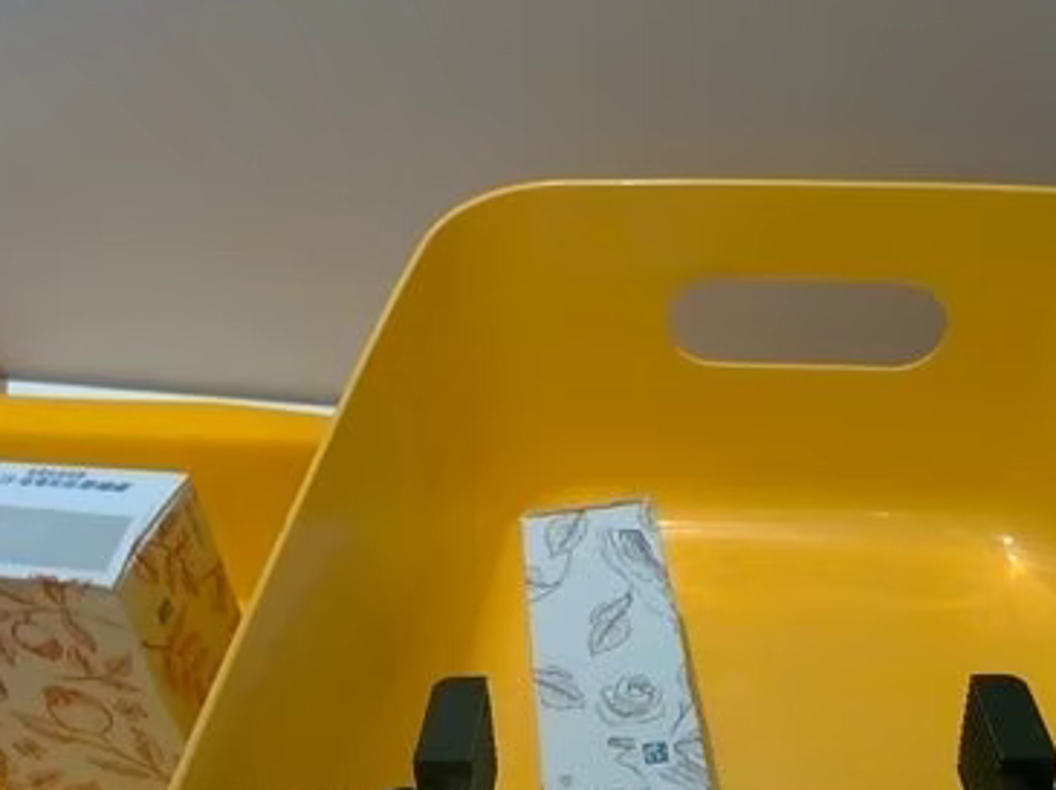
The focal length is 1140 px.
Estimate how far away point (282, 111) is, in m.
0.35
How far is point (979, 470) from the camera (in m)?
0.36
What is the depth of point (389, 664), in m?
0.27
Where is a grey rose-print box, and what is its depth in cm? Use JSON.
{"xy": [629, 788], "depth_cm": 23.0}
